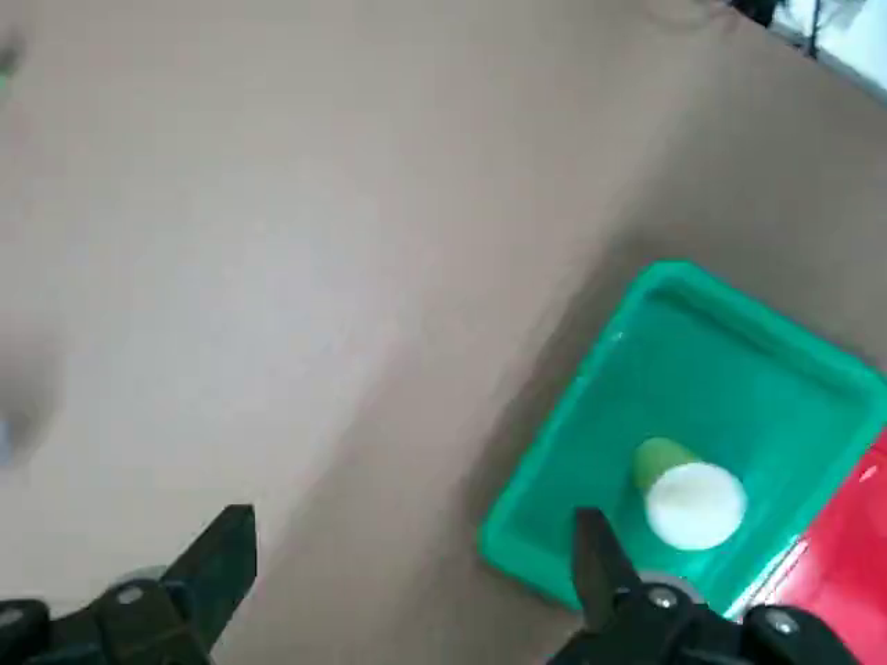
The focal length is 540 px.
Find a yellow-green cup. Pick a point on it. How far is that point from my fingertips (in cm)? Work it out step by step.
Where the fingertips would meet: at (417, 514), depth ≈ 15.6 cm
Yellow-green cup: at (682, 496), depth ≈ 39.2 cm
Ahead = object depth - fingertip depth = 39.2 - 15.6 = 23.6 cm
Right of the fingertips ≈ 18.2 cm
Down from the fingertips ≈ 6.4 cm
Distance = sqrt(ahead^2 + right^2 + down^2) = sqrt(23.6^2 + 18.2^2 + 6.4^2) = 30.5 cm
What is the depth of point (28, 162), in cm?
46.5
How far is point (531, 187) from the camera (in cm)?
45.2
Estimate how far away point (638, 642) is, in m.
0.080
